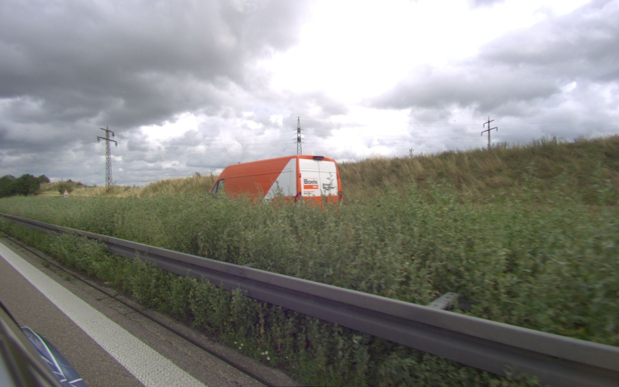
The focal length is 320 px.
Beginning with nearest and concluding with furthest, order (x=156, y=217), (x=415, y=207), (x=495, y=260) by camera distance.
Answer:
(x=495, y=260), (x=415, y=207), (x=156, y=217)

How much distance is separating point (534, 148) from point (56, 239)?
26.3 m

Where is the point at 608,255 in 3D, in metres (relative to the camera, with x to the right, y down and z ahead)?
(1.94, 0.39, 2.06)

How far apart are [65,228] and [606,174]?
2442cm

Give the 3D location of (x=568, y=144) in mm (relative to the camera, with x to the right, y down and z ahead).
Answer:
(17485, -3083, 21337)

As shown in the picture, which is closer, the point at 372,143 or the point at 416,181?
the point at 416,181

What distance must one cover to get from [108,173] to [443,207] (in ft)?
272

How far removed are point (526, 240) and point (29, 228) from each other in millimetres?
13970

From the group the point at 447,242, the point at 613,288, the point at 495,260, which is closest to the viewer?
the point at 613,288

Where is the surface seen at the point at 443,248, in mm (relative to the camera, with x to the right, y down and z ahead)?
(1138, 445, 2639)

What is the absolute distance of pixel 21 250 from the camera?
921 centimetres

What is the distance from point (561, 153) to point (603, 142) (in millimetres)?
2101

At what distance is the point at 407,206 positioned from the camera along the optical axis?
3853mm

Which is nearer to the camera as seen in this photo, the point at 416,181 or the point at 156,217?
the point at 416,181

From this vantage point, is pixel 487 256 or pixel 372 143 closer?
pixel 487 256

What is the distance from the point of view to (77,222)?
25.9ft

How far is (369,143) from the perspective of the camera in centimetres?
696

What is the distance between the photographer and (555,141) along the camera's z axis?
20.6 metres

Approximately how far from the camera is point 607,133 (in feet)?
65.2

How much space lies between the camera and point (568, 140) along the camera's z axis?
21337 mm

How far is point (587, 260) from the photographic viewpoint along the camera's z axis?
196 cm

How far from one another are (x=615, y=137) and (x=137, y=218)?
26312 millimetres

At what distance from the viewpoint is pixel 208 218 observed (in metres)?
5.74
